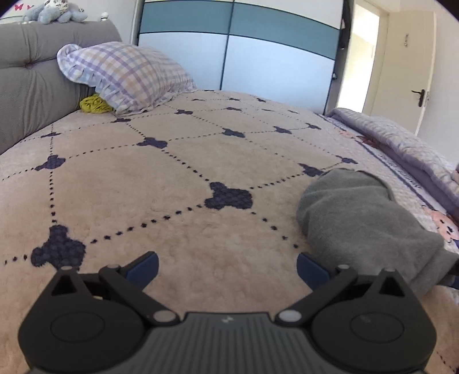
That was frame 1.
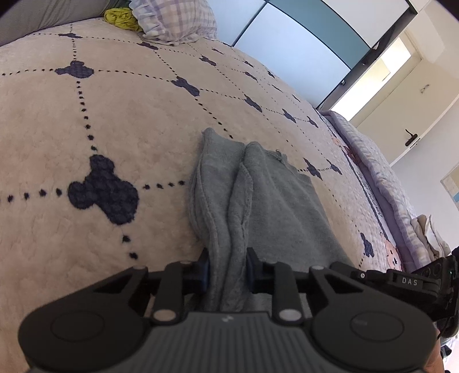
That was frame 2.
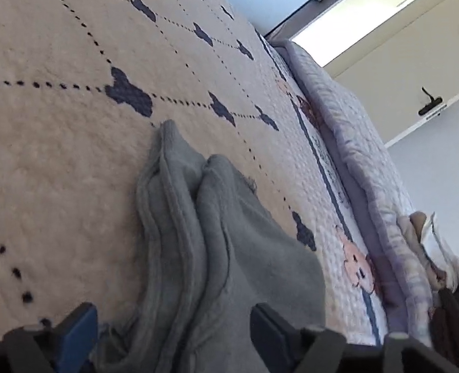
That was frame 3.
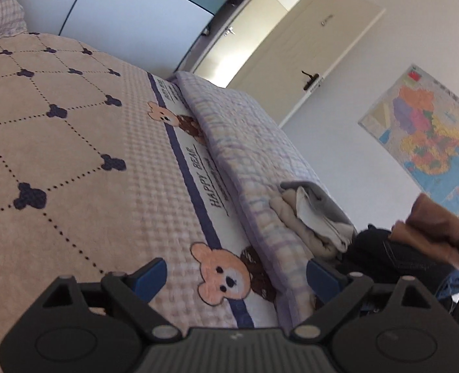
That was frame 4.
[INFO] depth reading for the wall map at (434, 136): 116.2 centimetres
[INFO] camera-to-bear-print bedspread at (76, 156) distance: 41.4 centimetres
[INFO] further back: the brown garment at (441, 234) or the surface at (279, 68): The surface at (279, 68)
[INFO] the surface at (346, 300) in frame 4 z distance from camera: 7.0 centimetres
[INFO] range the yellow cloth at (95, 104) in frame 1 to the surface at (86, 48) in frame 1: 23.4 centimetres
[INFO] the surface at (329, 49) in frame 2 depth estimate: 121.5 centimetres
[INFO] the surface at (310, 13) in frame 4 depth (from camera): 189.6 centimetres
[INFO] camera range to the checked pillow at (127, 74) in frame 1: 53.1 centimetres
